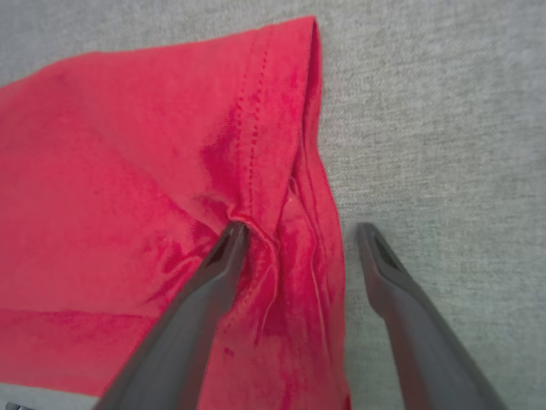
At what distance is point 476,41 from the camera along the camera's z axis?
0.073 metres

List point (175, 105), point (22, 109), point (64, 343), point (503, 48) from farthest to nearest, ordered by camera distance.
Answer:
point (64, 343)
point (22, 109)
point (175, 105)
point (503, 48)

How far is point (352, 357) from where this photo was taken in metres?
0.102

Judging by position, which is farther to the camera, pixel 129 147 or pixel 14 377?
pixel 14 377

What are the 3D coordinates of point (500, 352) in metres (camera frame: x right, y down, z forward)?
(0.075, 0.049, 0.085)

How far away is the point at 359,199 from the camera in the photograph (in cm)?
9.0

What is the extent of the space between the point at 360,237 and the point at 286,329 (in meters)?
0.045

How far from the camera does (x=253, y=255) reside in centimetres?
10.0

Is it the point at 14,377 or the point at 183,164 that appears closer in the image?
the point at 183,164

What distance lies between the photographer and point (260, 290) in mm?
101

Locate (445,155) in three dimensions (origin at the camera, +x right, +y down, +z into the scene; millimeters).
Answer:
(52, -15, 80)

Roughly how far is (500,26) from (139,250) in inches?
5.66

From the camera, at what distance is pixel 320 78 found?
0.284 feet

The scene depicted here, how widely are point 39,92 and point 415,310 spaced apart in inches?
6.16

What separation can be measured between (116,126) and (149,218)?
0.119 feet

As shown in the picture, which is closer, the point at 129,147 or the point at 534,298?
the point at 534,298

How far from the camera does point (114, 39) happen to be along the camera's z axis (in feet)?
0.362

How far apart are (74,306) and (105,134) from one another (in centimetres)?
8.4

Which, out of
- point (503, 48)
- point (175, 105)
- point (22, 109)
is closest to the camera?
point (503, 48)

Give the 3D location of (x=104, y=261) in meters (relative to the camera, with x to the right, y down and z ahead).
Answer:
(-0.073, 0.025, 0.124)

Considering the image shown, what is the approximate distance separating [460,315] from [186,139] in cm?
10.8

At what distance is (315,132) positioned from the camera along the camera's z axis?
3.59 inches

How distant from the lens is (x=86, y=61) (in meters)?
0.105
